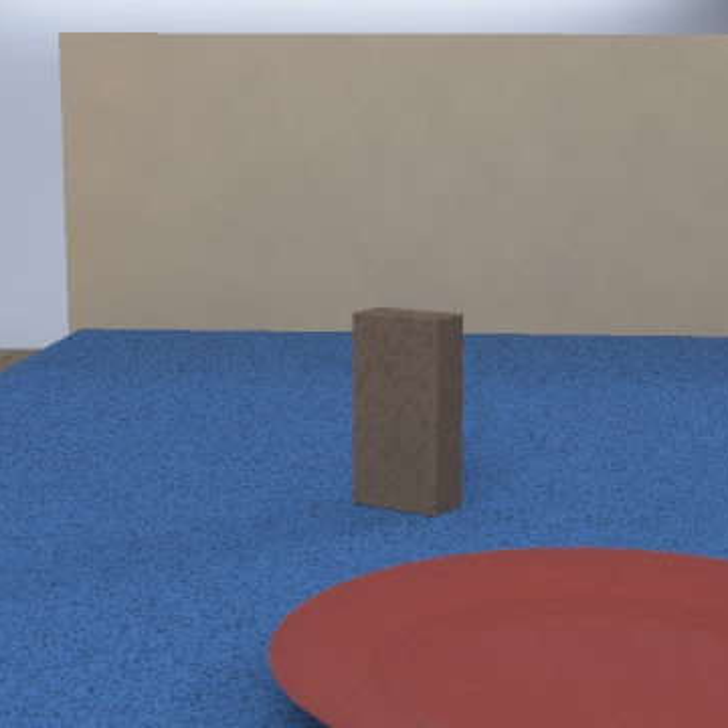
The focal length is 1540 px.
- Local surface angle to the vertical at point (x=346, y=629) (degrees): 73
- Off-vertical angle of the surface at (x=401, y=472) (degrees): 0
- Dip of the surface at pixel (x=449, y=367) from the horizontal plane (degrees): 90
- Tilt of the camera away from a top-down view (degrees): 80
